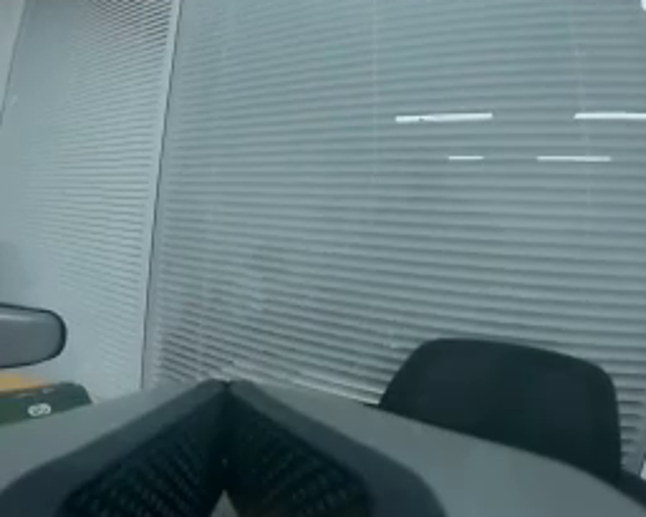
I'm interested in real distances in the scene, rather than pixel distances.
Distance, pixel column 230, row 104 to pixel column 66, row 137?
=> 0.674 m
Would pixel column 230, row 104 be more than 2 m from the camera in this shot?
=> no
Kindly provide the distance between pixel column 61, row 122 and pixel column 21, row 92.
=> 0.442 m
